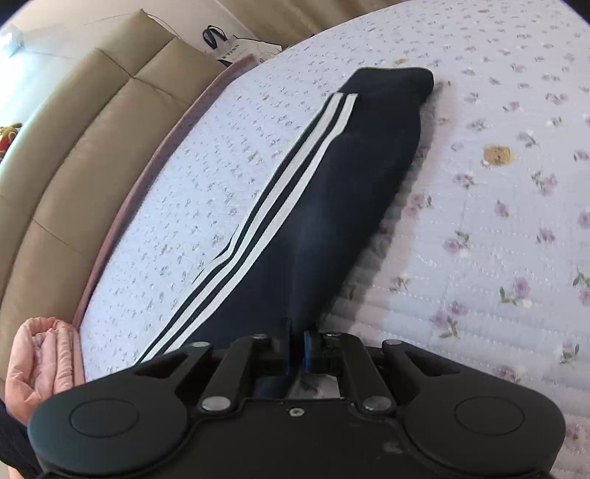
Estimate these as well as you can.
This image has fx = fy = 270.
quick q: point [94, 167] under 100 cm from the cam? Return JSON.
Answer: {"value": true}
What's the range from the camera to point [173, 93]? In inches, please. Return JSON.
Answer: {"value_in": 31.8}
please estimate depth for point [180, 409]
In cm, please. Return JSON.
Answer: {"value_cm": 5.0}
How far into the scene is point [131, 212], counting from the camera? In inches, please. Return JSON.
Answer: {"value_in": 27.1}
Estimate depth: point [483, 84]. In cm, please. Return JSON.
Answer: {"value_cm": 14.7}
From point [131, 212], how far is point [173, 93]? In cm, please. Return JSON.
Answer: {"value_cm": 48.9}
